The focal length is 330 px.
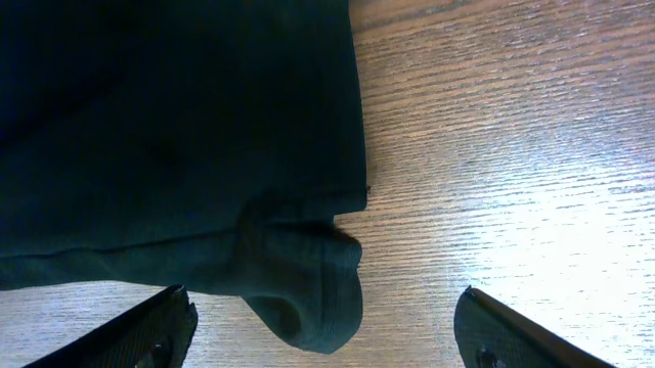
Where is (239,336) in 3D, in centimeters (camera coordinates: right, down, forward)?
(-4.4, 8.0, 17.1)

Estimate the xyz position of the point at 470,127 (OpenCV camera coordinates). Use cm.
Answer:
(5.5, -2.1, 12.5)

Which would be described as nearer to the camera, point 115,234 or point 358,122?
point 358,122

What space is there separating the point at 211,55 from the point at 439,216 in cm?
11.2

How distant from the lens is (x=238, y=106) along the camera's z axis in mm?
133

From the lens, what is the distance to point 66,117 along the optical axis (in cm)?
14.7

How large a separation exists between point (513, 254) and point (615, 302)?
4.6cm

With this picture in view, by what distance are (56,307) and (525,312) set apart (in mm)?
243

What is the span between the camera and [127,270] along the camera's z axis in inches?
6.44

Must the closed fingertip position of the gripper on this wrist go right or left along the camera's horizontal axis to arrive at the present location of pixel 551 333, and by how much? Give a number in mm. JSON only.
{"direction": "right", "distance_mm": 45}

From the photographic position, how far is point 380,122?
130 millimetres

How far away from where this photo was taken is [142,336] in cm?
7.0

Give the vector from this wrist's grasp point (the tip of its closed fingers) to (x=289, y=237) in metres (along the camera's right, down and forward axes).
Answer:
(-0.015, -0.011, 0.049)

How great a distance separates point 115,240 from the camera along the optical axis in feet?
0.522

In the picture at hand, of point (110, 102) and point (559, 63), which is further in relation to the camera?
point (110, 102)

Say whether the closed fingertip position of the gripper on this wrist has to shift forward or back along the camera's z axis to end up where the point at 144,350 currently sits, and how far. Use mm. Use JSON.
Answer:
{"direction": "back", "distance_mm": 24}

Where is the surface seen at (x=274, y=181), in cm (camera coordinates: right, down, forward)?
(-2.1, -0.1, 13.9)

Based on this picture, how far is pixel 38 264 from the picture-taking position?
0.174 m

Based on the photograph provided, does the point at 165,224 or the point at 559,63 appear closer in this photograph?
the point at 559,63

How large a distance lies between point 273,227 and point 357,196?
39mm

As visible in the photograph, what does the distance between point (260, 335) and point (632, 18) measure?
19.7cm

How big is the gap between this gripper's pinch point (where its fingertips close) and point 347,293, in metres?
0.056

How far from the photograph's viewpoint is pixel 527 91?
119 mm

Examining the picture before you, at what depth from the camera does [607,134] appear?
11.8 cm

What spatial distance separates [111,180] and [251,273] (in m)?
0.078
